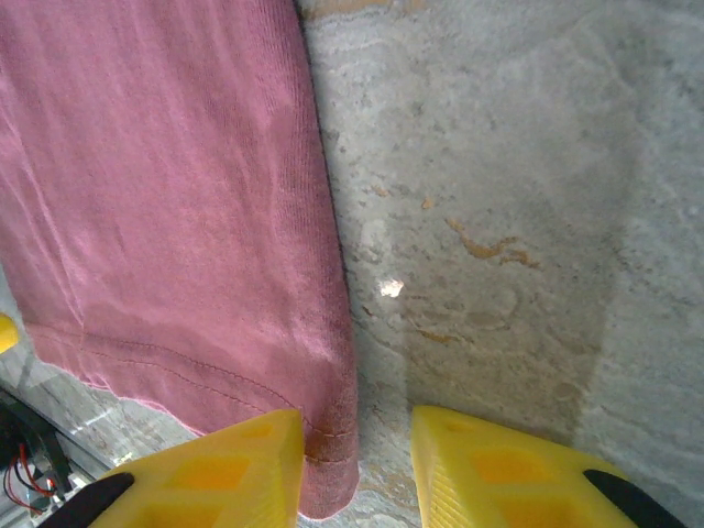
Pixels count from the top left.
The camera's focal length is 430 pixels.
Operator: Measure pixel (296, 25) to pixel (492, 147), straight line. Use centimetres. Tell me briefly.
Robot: Pixel (296, 25) and pixel (492, 147) are 4.1 cm apart.
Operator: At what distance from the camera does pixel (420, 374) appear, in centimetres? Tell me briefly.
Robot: Measured from the camera, pixel (420, 374) is 8.8 cm away.
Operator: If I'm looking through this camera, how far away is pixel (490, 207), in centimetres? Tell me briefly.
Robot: The photo places pixel (490, 207) at a depth of 6.7 cm.
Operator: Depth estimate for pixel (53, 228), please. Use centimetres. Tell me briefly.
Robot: The photo places pixel (53, 228) at a depth of 16.4 cm.
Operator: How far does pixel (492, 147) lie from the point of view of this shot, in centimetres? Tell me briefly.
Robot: Looking through the camera, pixel (492, 147) is about 6.3 cm away.
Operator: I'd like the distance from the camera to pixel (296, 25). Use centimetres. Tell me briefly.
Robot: Pixel (296, 25) lies at roughly 7.5 cm from the camera.
